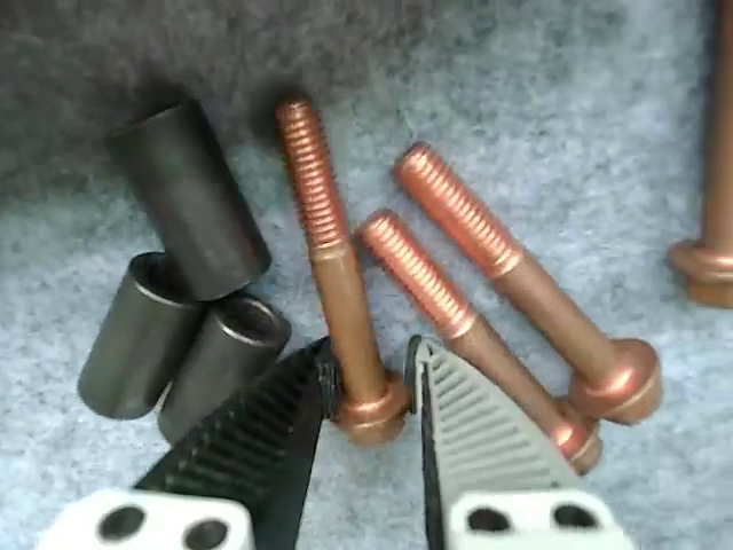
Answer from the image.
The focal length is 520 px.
Image-space vertical direction needed to move the copper bolt at (x=372, y=411) onto the dark cylindrical metal sleeve at (x=168, y=154): up or down?
Up
Image-space vertical direction of the copper-coloured flanged bolt at (x=616, y=380) relative to the dark cylindrical metal sleeve at (x=168, y=154): up or down?
Down
Toward which side of the frame must the copper-coloured flanged bolt at (x=616, y=380) be moved to get to the dark cylindrical metal sleeve at (x=168, y=154)? Say left or right.
Left
